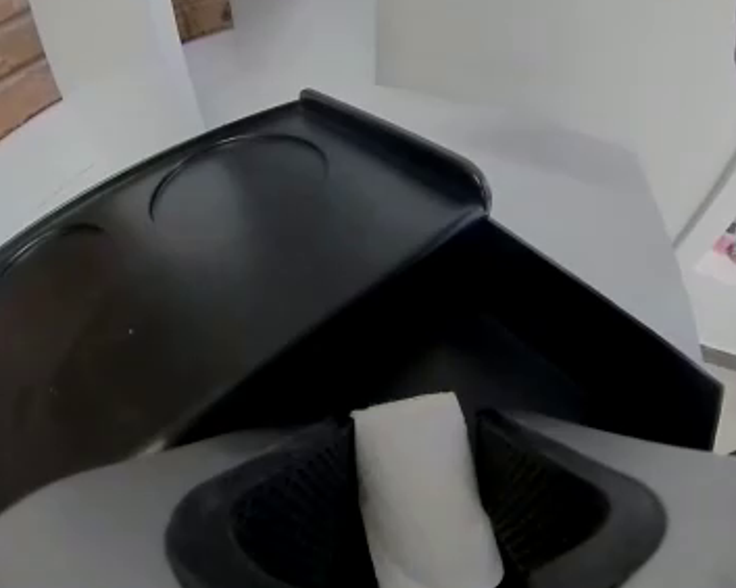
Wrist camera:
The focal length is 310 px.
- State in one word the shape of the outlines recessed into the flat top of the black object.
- Circular
- Which is closer: the spot at pixel (x=167, y=130), the spot at pixel (x=572, y=101)?
- The spot at pixel (x=167, y=130) is closer to the camera.
- what depth is the spot seen at (x=163, y=272) at
- Around 11.2 centimetres.
- which of the spot at pixel (x=228, y=84) and the spot at pixel (x=330, y=130) does the camera see from farther away
- Looks like the spot at pixel (x=228, y=84).
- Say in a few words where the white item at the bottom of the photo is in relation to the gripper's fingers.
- Between the two black fingers
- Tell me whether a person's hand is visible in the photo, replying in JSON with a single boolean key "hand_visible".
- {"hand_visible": false}
